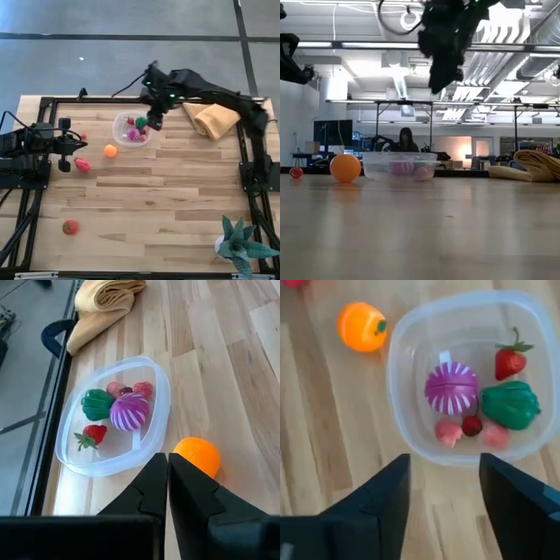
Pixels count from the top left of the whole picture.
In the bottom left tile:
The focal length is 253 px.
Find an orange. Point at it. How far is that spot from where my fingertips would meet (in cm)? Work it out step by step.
Where the fingertips would meet: pixel (171, 466), depth ≈ 11.0 cm
Orange: pixel (197, 455), depth ≈ 25.9 cm
Ahead = object depth - fingertip depth = 25.9 - 11.0 = 14.9 cm
Right of the fingertips ≈ 4.0 cm
Down from the fingertips ≈ 1.5 cm
Straight-line distance = √(ahead² + right² + down²) = √(14.9² + 4.0² + 1.5²) = 15.5 cm
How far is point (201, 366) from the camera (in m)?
0.353
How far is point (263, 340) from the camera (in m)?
0.324
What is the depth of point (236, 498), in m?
0.066
